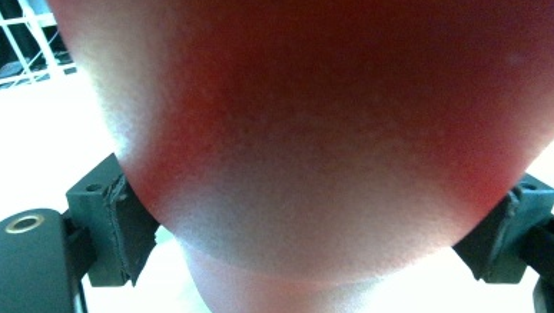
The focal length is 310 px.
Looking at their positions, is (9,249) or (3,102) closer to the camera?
(9,249)

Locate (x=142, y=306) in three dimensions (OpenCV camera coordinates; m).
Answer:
(-0.063, 0.071, 0.145)

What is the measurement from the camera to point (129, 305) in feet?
0.477

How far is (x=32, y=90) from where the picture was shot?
1.014ft

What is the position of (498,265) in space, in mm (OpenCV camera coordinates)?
(55, 27, 77)

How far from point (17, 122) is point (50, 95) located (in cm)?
4.7

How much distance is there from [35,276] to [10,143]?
0.263 metres

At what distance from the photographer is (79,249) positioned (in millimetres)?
70

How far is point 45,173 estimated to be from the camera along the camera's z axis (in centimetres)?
22.4

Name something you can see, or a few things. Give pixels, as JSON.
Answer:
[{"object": "cup", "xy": [314, 117]}]

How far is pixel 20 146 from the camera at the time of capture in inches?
9.67

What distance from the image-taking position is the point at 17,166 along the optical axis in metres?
0.229

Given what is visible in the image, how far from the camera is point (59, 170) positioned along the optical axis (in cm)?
22.7

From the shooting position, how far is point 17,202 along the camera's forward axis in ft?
0.663

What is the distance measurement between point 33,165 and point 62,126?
0.050 meters

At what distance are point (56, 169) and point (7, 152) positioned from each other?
0.051 m

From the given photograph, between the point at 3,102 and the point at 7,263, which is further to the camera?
the point at 3,102
